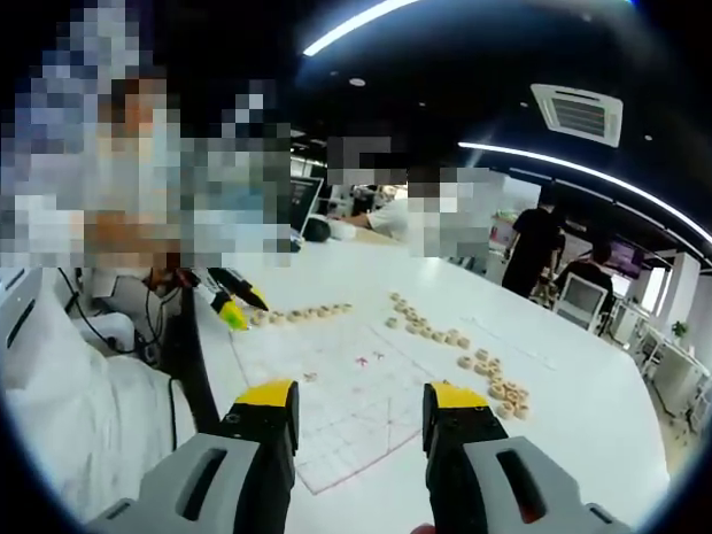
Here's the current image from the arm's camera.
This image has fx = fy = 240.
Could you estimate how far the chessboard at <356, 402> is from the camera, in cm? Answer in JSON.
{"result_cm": 26.1}
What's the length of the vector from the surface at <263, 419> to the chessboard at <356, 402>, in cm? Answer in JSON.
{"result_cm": 22.3}
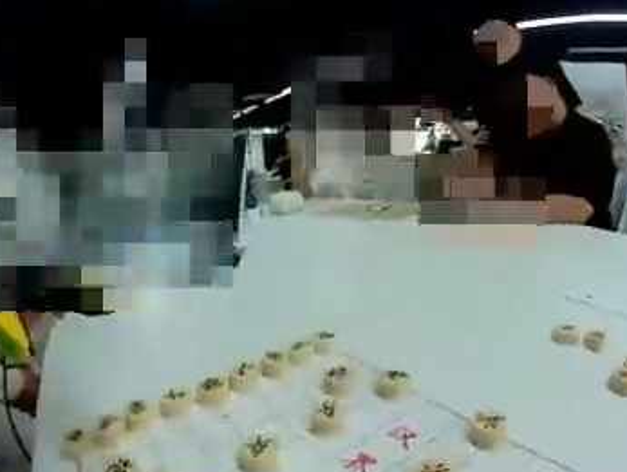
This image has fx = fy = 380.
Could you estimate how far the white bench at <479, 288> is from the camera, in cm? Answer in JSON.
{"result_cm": 46.1}
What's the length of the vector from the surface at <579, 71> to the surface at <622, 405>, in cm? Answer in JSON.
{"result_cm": 447.4}
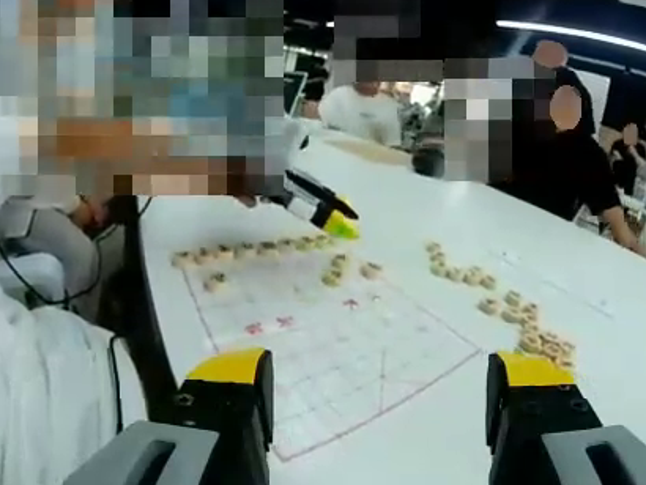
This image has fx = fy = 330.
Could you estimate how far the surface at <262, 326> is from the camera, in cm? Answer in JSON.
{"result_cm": 33.0}
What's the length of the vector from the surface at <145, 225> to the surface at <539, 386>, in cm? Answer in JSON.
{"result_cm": 51.9}
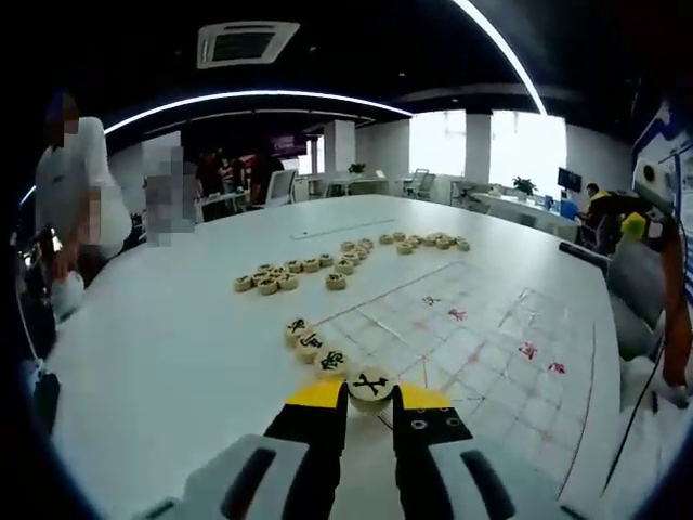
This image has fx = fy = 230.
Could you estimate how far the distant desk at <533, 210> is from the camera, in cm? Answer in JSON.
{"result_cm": 159.2}
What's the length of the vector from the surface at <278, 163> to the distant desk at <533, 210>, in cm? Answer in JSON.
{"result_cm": 260.1}
